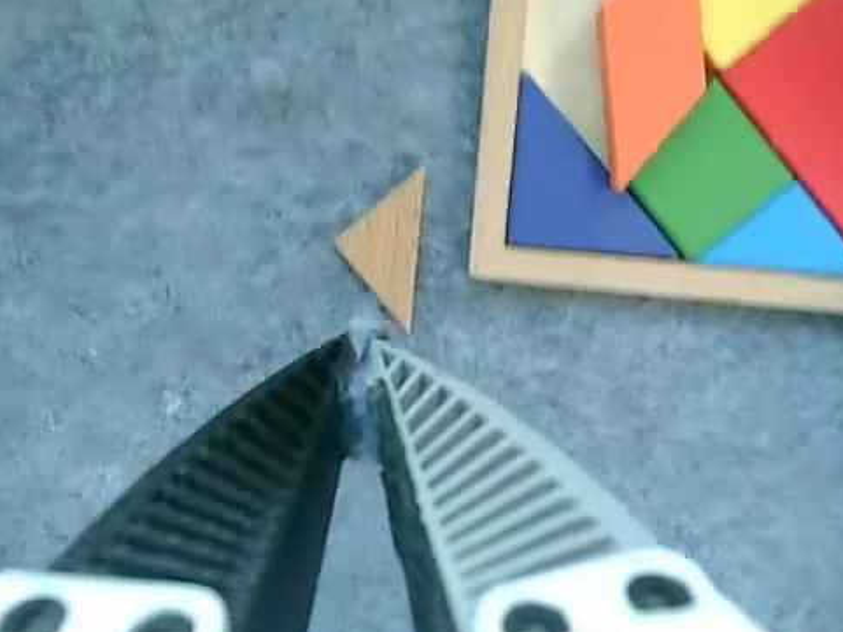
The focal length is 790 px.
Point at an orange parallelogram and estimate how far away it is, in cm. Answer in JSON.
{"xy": [651, 44], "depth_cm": 20.6}
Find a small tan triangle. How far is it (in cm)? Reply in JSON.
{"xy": [389, 249], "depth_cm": 23.2}
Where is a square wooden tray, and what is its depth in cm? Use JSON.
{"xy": [495, 77], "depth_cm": 21.9}
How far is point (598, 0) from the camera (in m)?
0.219
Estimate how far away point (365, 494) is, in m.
0.247
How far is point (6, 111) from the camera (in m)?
0.238
